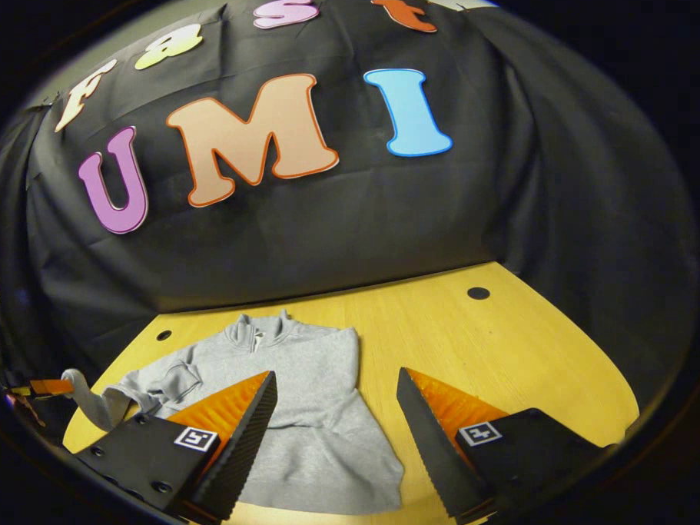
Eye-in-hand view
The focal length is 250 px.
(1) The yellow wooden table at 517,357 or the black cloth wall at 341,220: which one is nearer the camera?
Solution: yellow wooden table
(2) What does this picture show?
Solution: It shows an open gripper in front of a grey sweatshirt on a wooden table, with a black cloth and colourful letters behind.
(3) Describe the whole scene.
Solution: A grey sweatshirt lies on a light wooden table, with two black and orange gripper fingers in front of it. Behind the table hangs a black cloth with colourful letters on it, including a large U, M and I. Another gripper-like orange and black piece can be seen at the left edge, near a sleeve.
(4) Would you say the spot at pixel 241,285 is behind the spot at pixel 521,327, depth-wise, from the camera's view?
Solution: yes
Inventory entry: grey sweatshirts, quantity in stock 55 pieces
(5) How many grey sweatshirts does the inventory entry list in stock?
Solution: 55 pieces
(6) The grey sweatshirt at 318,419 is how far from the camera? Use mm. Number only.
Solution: 248
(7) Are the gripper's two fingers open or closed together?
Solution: The two fingers are open, with a gap between them.
